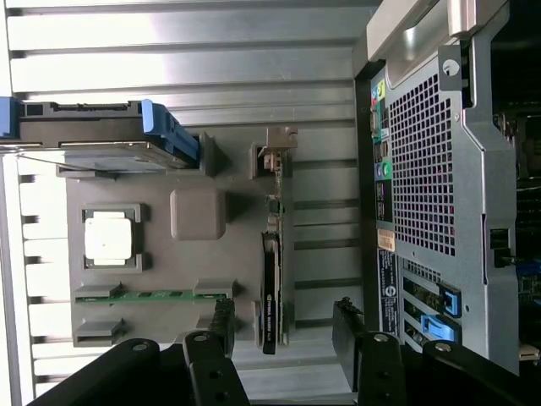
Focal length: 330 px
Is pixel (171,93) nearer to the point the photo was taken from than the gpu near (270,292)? nope
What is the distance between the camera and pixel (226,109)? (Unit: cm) about 32.7 centimetres
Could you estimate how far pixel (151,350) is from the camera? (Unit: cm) about 9.3 centimetres
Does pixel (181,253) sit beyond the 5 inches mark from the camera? yep
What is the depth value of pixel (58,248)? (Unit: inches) about 12.8 inches
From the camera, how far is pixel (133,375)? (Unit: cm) about 8.6 centimetres
